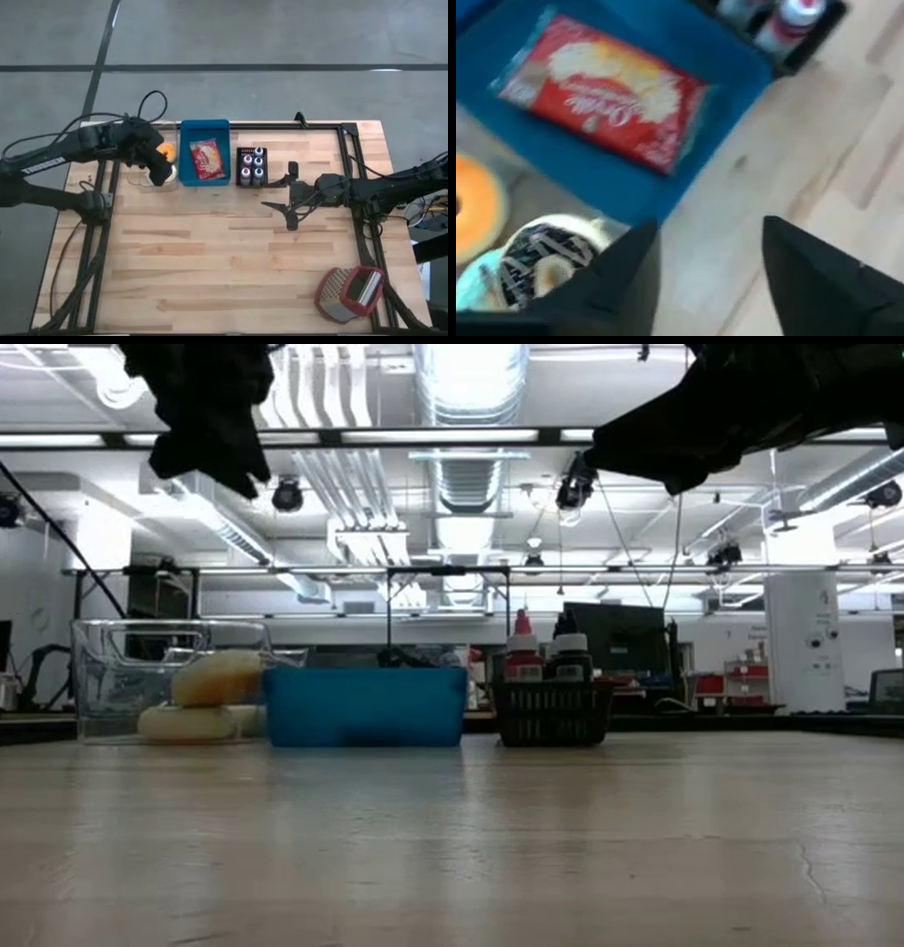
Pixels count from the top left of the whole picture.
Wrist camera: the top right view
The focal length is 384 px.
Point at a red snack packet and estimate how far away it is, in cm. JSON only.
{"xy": [608, 91], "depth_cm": 32.8}
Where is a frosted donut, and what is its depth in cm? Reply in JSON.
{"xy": [529, 271], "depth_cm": 24.2}
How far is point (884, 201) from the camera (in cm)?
38.5
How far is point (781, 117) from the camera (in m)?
0.39
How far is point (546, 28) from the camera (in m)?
0.34
